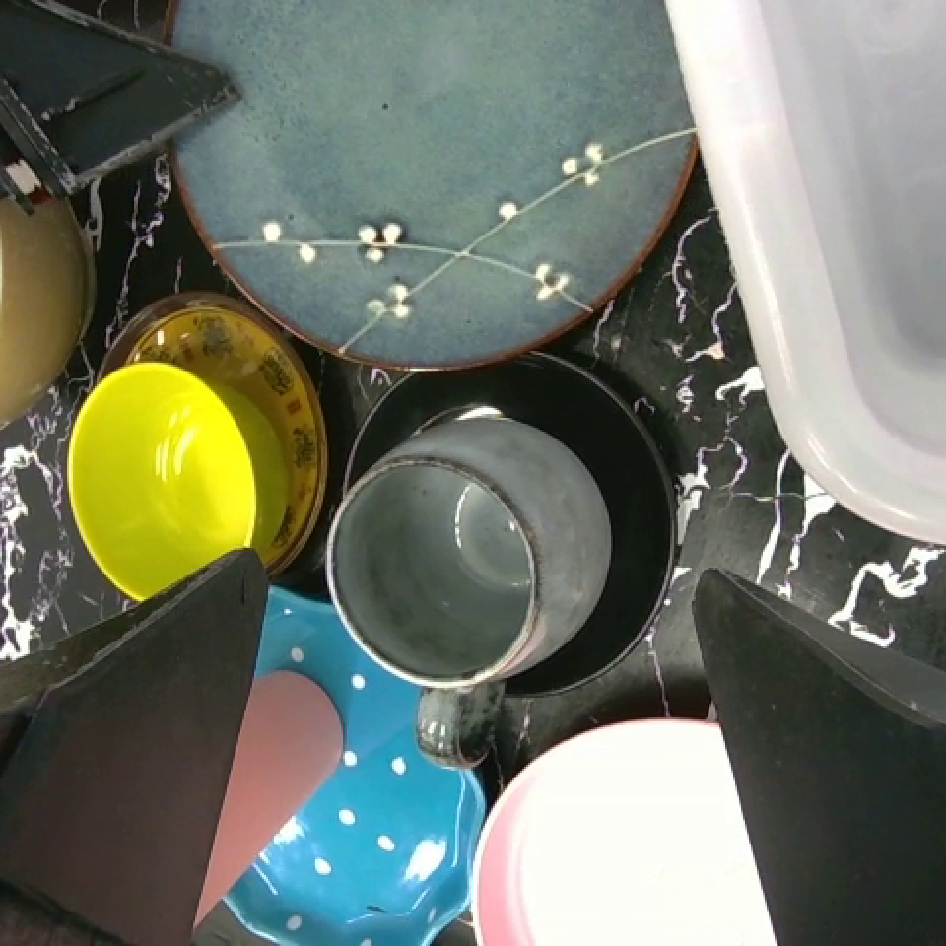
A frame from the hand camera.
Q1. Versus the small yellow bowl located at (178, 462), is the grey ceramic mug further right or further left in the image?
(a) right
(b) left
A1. a

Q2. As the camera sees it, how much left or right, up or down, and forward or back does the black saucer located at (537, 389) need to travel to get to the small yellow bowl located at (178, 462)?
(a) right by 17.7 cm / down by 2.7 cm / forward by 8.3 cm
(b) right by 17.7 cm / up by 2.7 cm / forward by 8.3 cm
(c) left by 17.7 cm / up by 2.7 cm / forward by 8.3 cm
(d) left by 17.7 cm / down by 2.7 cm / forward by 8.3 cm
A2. d

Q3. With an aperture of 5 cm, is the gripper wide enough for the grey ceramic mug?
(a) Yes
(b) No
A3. b

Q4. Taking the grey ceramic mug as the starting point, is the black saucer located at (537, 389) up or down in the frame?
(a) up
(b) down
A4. a

